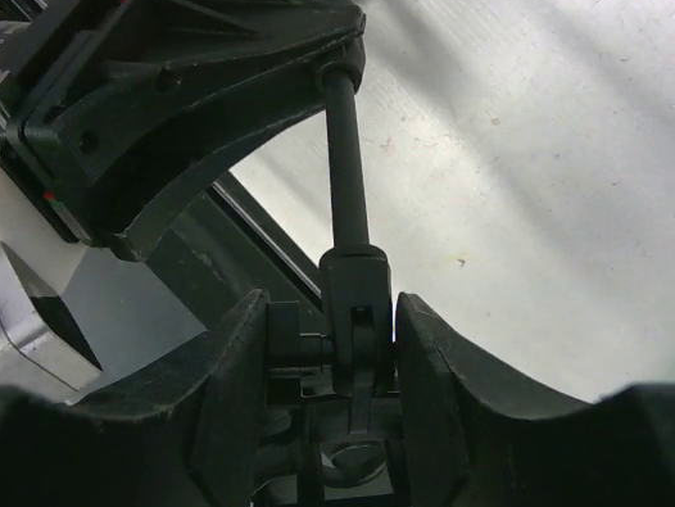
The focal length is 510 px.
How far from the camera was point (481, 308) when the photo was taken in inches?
15.15

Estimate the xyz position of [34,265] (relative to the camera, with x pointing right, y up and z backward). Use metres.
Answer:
(-0.101, -0.004, -0.168)

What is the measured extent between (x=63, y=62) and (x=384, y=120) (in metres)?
0.233

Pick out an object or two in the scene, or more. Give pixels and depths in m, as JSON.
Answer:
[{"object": "pole", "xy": [347, 162], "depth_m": 0.167}]

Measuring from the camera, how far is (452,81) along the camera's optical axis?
0.320 meters

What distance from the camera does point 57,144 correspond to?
14.1cm

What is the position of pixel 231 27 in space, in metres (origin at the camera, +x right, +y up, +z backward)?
(-0.039, 0.083, -0.184)

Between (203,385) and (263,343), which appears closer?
(203,385)

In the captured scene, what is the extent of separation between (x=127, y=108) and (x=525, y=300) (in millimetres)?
301

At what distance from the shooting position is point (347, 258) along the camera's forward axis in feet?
0.467

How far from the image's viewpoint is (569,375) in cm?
37.7

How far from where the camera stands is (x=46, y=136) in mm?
139

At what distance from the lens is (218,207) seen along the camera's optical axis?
463 millimetres

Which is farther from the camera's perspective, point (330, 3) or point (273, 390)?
point (330, 3)

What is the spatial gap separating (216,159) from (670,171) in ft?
0.846

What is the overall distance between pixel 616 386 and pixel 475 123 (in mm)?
216

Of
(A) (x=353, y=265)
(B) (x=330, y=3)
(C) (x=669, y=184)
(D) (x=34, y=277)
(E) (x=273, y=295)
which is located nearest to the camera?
(A) (x=353, y=265)

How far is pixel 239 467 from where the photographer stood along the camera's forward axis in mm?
96
